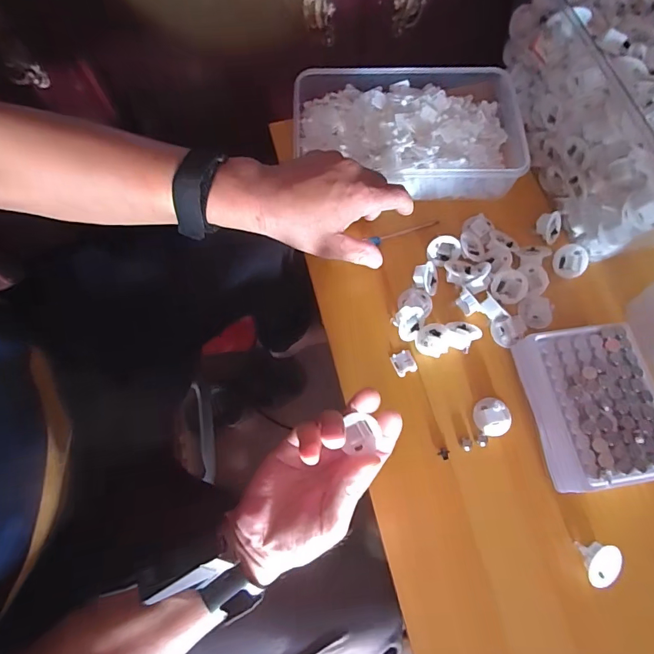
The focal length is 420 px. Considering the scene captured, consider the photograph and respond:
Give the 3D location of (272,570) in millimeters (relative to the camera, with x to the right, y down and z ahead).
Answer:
(-41, 183, 314)

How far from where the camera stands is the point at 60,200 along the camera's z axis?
0.34m

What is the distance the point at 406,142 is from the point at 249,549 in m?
0.41

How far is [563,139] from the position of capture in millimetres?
405

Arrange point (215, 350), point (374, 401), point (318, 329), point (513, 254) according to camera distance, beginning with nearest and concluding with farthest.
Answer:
point (374, 401), point (513, 254), point (215, 350), point (318, 329)

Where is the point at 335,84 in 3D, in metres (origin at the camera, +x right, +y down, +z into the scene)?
(0.010, -0.271, 0.467)

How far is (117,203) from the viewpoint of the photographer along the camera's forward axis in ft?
1.11

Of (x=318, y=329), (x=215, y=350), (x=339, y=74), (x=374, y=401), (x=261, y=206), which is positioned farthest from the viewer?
(x=318, y=329)

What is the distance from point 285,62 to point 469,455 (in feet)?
1.76

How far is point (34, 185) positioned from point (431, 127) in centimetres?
37.9

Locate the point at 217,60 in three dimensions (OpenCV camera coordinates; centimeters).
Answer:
(-14.1, -34.3, 53.7)

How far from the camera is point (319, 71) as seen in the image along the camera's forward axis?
45.7 cm

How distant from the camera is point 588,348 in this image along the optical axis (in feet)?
1.20

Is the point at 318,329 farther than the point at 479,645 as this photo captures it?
Yes

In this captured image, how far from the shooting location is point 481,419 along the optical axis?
0.37m

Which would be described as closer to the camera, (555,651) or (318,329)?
(555,651)

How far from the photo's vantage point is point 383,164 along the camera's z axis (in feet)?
1.45

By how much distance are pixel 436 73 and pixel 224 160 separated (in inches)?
10.79

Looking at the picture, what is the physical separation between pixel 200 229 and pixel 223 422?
0.52 m

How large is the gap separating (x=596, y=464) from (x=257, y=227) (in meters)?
0.33

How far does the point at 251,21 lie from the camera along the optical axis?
1.676 ft

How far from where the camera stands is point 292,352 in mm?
885
